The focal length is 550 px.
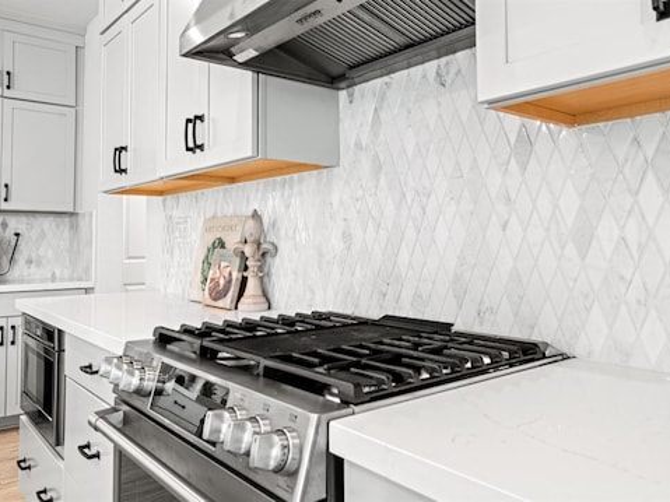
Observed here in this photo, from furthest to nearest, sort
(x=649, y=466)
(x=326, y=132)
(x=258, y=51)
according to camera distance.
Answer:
(x=326, y=132) → (x=258, y=51) → (x=649, y=466)

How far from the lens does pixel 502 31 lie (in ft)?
3.20

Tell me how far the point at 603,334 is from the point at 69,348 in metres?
1.69

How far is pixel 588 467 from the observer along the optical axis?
0.63 m

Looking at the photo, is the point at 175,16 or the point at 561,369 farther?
the point at 175,16

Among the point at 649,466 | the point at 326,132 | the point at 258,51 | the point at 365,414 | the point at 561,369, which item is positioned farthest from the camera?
the point at 326,132

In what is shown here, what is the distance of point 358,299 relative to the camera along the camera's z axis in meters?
1.78

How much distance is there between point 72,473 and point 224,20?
1501 millimetres

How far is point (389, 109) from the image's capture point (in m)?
1.68

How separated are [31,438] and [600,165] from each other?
240cm

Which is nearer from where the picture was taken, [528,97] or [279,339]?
[528,97]

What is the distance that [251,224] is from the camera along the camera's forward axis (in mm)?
2144

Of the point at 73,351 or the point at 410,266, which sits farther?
the point at 73,351

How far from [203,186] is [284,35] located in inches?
48.5

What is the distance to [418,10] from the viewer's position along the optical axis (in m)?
1.36

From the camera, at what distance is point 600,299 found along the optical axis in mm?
1198

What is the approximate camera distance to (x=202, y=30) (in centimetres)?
150

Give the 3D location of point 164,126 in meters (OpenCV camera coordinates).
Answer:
(-0.67, -0.49, 2.19)

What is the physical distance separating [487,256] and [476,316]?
0.16 m

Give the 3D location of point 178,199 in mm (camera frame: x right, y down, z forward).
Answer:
(-803, -265, 2857)

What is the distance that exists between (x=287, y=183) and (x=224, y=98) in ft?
1.32

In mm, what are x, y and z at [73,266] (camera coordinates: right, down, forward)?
(-1951, 115, 4170)

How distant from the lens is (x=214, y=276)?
2247mm
